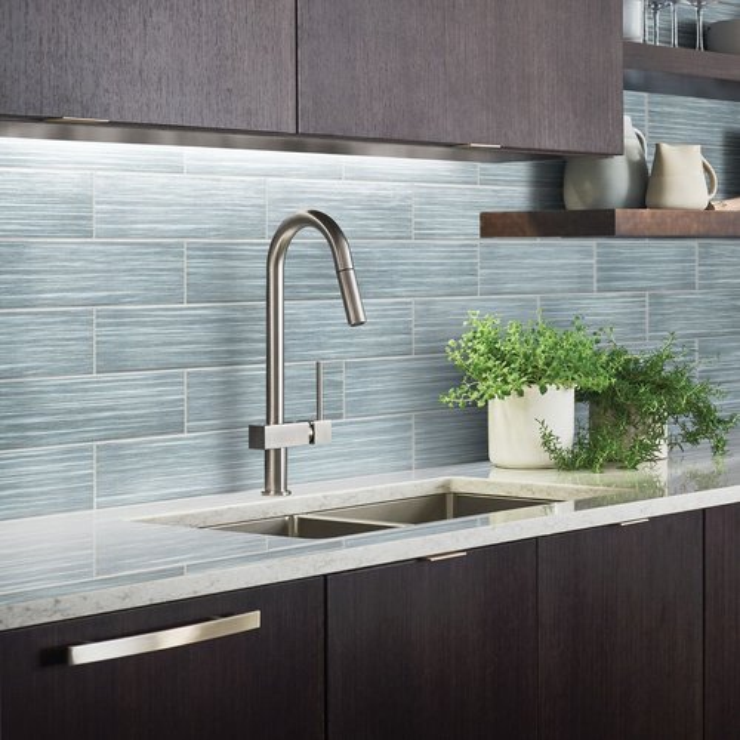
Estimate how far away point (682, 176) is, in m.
3.68
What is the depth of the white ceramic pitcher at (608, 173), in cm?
365.8
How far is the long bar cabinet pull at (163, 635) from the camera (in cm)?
217.4
